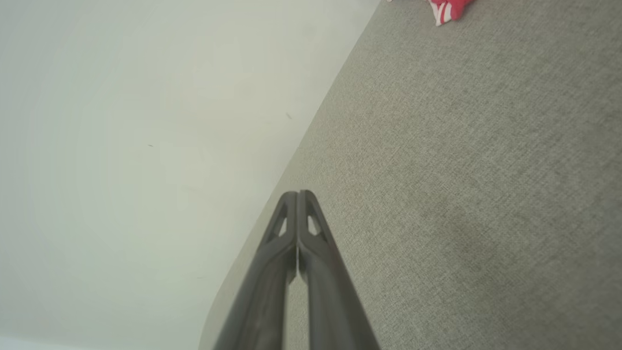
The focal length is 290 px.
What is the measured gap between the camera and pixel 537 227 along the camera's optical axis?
0.434 ft

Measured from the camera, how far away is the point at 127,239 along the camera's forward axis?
0.70 meters

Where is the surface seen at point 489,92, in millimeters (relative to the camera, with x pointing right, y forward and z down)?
(114, 184, -53)

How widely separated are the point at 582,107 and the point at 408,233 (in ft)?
0.37

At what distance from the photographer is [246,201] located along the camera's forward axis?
2.264 ft

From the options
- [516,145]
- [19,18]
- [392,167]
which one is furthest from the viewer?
[19,18]

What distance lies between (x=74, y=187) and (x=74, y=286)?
33.0cm

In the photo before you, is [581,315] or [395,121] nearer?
[581,315]

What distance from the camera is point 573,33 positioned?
15.1 cm

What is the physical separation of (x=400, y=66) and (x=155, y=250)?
2.364ft

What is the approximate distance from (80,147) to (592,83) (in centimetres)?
77.5

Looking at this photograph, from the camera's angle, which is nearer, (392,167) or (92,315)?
(392,167)

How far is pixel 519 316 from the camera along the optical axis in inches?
4.88

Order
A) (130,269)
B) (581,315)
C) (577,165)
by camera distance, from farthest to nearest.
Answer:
(130,269) → (577,165) → (581,315)

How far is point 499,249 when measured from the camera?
14.3cm

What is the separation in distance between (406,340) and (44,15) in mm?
699

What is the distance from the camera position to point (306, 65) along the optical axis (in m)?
0.57

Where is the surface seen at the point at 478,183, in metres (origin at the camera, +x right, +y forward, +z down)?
(0.098, 0.166, 0.005)

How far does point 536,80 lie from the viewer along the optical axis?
16.0cm

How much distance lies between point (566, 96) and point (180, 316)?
3.259 ft

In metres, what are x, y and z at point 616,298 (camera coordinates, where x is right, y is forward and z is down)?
(0.116, 0.100, 0.047)

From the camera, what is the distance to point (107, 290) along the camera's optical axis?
2.512ft

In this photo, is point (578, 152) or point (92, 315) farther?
point (92, 315)
